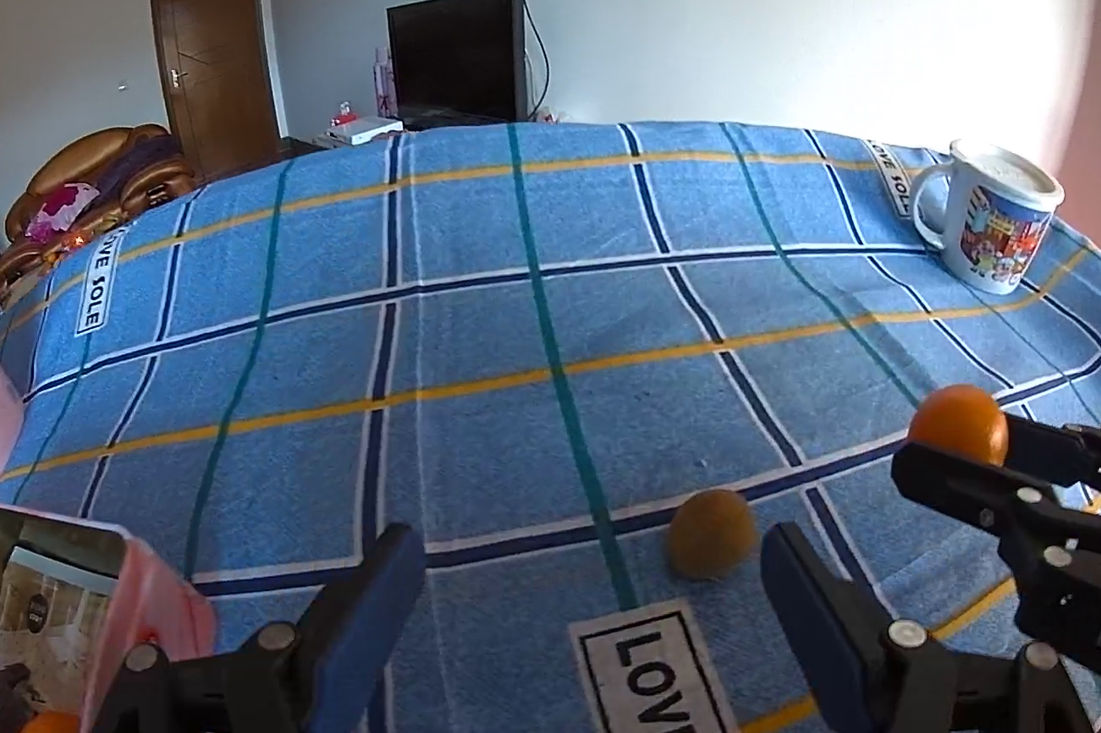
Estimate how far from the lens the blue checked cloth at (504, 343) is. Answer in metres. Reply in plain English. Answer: 0.234 metres from the camera.
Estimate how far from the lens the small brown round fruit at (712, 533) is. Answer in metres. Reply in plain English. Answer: 0.143 metres from the camera.
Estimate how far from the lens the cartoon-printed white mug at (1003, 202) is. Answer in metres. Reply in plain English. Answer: 0.250 metres from the camera.
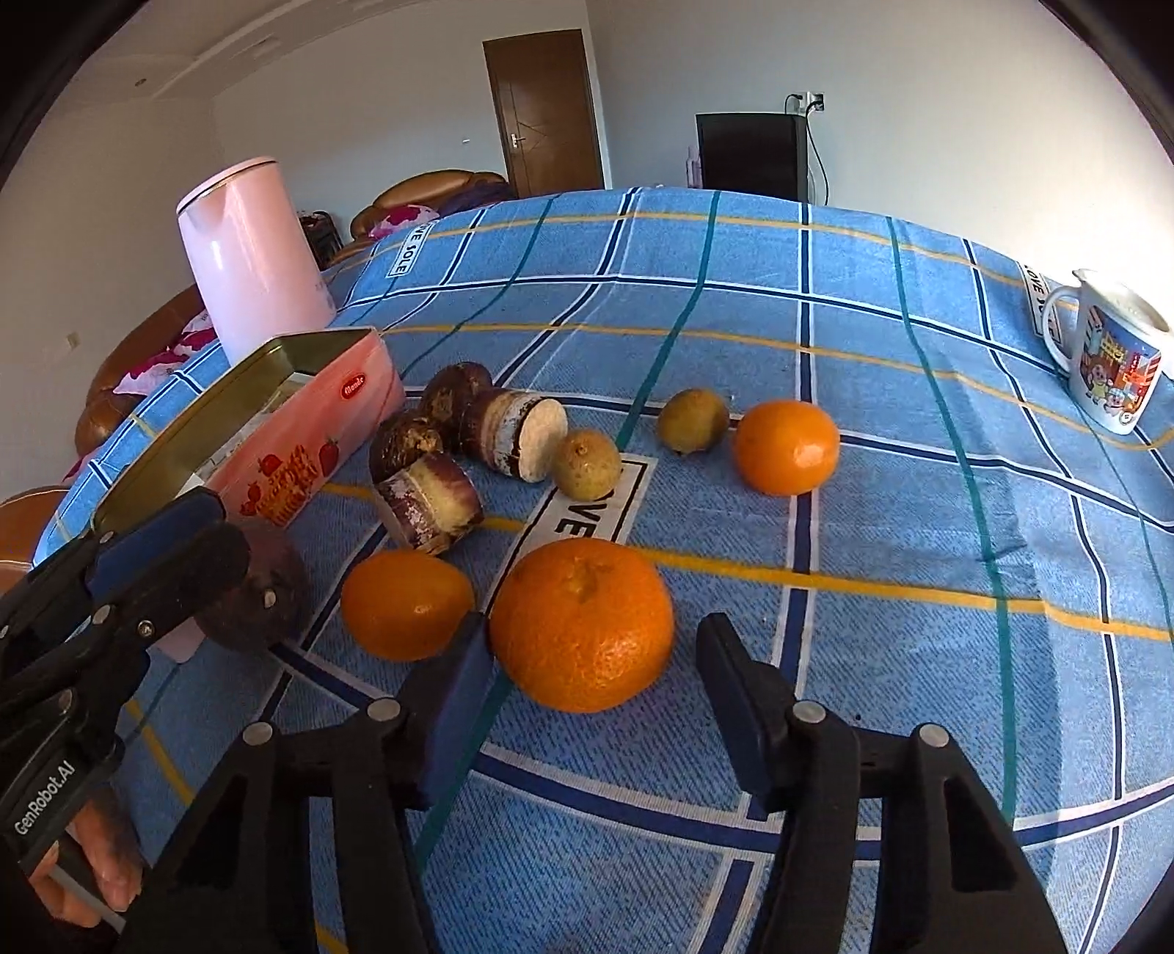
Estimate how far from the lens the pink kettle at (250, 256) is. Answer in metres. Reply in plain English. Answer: 0.282 metres from the camera.
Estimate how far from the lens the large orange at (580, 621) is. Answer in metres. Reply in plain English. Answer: 0.098 metres from the camera.
